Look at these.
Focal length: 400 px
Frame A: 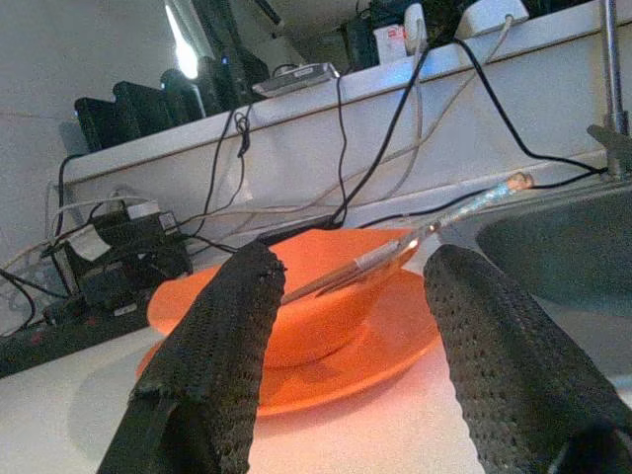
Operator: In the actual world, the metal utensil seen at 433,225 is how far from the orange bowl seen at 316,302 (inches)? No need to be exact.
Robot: 3 in.
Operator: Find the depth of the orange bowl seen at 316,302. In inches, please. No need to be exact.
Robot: 8 in.
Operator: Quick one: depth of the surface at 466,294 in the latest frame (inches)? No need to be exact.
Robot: 3 in.
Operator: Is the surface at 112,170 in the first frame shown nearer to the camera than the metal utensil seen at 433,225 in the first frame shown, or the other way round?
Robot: The metal utensil seen at 433,225 in the first frame shown.
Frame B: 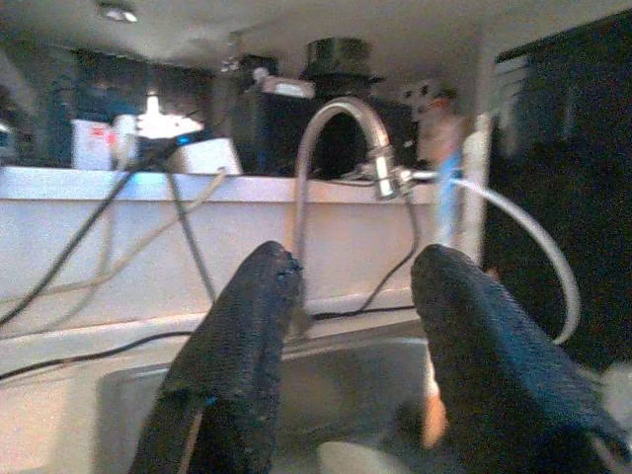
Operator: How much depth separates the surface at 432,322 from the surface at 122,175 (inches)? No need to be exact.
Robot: 15 in.
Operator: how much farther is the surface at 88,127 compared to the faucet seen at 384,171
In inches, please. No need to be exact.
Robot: 4 in.
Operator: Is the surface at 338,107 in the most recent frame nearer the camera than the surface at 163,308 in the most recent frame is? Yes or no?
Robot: Yes.
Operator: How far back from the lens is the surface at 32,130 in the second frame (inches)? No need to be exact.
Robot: 20 in.
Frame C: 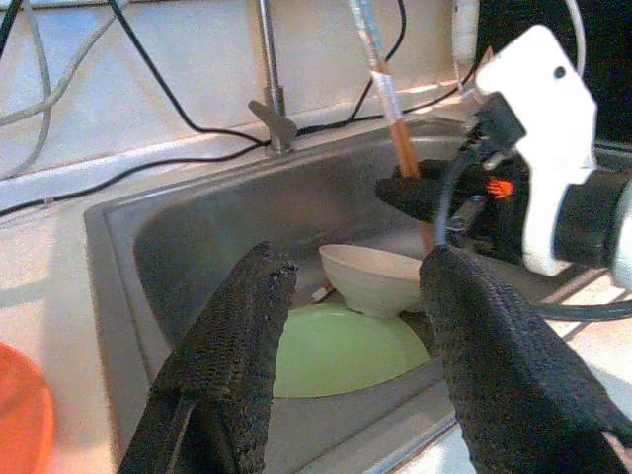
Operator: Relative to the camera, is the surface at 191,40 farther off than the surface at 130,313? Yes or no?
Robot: Yes.
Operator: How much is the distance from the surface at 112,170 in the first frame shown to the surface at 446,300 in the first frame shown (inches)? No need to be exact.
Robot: 30 in.
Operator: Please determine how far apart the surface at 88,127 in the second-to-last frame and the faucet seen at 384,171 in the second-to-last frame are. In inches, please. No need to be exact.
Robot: 15 in.
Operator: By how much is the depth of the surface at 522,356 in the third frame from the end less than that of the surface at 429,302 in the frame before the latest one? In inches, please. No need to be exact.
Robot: 1 in.
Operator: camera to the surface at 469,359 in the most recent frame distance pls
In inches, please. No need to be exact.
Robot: 3 in.
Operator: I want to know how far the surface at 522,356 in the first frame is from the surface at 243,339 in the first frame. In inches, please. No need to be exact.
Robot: 2 in.
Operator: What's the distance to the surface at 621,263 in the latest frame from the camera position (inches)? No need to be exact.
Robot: 7 in.
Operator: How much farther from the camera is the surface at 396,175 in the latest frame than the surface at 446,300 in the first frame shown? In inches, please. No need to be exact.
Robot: 7 in.
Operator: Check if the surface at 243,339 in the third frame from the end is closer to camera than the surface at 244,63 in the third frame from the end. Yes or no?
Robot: Yes.
